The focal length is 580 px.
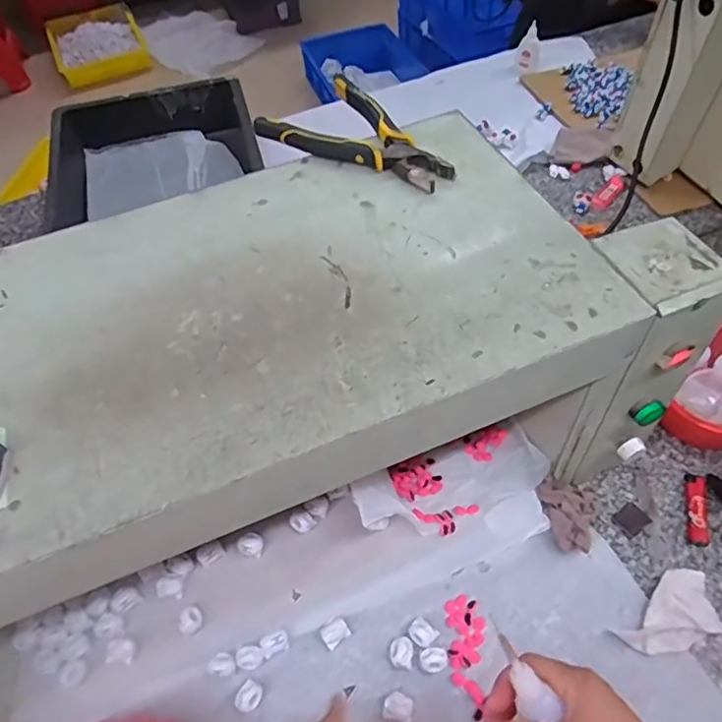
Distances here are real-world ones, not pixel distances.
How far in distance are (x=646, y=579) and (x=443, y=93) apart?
3.077ft

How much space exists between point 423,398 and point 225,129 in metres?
0.875

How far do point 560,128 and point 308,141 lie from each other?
2.154 feet

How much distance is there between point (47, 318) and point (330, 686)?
1.322ft

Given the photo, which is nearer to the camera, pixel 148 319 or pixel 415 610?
pixel 148 319

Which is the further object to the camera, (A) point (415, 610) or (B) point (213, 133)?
(B) point (213, 133)

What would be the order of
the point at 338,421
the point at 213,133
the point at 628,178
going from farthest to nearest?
the point at 213,133 > the point at 628,178 > the point at 338,421

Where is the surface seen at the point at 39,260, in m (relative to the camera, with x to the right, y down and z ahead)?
(-0.264, -0.083, 0.476)

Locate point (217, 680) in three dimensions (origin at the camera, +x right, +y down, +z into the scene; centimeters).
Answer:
(-13.3, 29.8, 54.0)

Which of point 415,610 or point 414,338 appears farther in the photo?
point 415,610

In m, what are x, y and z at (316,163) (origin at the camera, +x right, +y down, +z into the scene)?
(-0.041, -0.182, 0.534)

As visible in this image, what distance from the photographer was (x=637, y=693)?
0.516 metres

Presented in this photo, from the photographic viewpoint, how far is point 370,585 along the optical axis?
1.919 ft

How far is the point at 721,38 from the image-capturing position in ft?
2.447

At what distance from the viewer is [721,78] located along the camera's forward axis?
79.3 centimetres

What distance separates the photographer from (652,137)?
868 mm

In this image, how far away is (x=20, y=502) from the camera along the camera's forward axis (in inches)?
13.61

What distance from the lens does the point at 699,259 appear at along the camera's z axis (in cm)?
43.8

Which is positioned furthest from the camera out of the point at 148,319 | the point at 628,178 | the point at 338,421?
the point at 628,178

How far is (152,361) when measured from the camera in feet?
1.318

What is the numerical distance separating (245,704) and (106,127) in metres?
0.962

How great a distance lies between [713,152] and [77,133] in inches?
41.14

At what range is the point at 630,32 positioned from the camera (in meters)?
1.200
